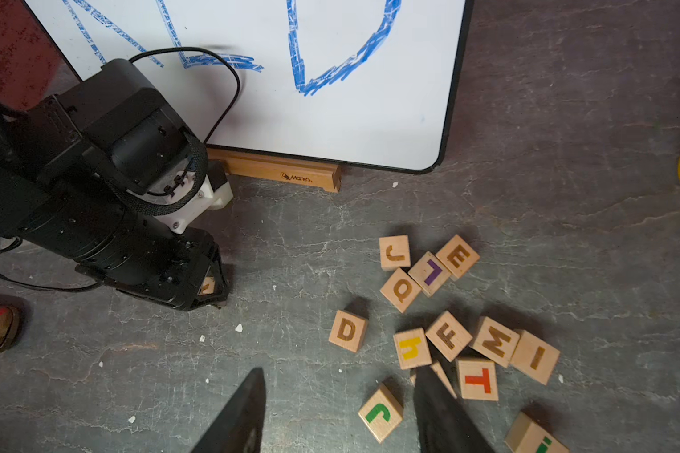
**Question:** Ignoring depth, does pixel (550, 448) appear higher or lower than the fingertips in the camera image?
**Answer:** Lower

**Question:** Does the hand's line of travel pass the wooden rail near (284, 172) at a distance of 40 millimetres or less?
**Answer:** No

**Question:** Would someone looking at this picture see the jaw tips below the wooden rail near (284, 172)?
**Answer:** Yes

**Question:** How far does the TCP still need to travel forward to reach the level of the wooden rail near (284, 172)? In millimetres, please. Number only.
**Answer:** 251

